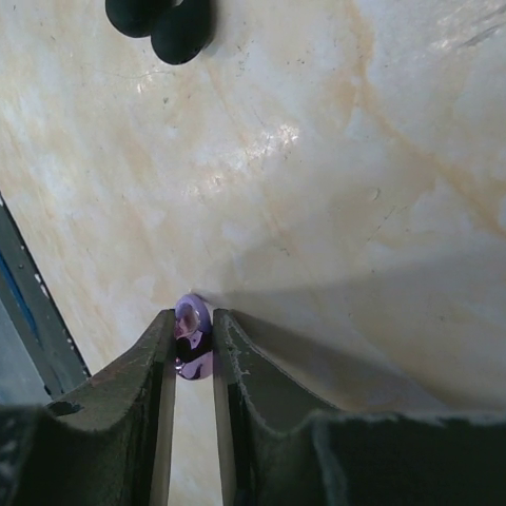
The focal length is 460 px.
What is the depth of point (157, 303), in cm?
18.4
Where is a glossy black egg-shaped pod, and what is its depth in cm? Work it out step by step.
Location: (183, 26)
Endpoints: (152, 32), (212, 32)
Span in the image = 212 - 152 = 60 px
True span: about 1.4 cm
Distance from the camera = focal length * true span / span in the image = 460 * 1.4 / 60 = 10.7 cm
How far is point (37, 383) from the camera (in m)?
0.422
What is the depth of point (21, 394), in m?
0.525
